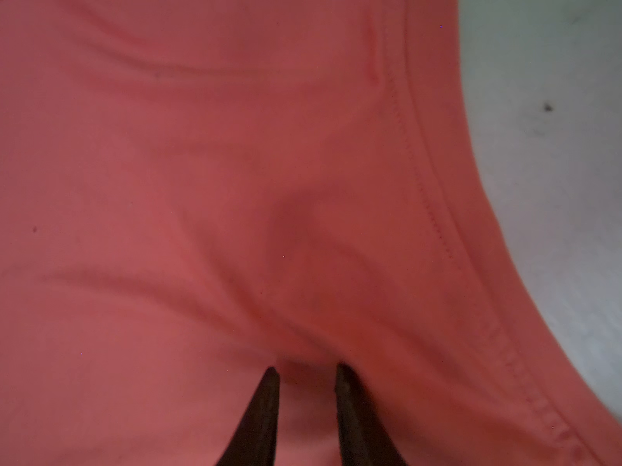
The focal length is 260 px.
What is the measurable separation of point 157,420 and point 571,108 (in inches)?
7.23

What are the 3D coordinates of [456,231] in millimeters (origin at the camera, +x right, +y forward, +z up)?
(49, 89, 1)

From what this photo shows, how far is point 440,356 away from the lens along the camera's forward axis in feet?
0.288

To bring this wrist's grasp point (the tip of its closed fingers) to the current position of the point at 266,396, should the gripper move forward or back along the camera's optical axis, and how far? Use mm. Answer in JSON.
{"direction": "back", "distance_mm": 18}

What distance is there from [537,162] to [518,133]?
0.011 meters

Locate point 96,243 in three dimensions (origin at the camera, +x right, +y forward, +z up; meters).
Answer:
(-0.092, 0.111, -0.004)

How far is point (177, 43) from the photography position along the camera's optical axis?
0.103 metres

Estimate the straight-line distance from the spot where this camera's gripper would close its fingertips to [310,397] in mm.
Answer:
10

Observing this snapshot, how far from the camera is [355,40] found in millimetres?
90

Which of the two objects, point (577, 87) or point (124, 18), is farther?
point (124, 18)

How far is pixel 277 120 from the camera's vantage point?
0.316ft

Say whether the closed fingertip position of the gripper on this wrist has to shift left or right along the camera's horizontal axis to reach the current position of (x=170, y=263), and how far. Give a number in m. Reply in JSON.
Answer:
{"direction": "left", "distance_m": 0.054}

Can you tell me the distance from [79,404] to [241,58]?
0.156 metres

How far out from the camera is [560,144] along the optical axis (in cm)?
8.3

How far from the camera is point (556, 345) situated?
0.274ft

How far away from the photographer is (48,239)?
11.6 centimetres

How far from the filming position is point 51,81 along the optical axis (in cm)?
11.6

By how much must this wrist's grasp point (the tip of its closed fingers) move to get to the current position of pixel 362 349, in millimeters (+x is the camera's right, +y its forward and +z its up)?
(21, -2, 12)

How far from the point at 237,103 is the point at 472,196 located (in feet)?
0.295

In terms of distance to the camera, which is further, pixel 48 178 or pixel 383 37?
pixel 48 178

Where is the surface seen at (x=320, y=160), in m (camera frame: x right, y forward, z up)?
(0.003, 0.093, 0.024)

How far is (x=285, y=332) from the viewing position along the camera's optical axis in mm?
99

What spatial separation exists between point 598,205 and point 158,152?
15.4 centimetres

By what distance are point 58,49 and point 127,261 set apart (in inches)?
3.80

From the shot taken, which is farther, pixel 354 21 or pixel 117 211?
pixel 117 211
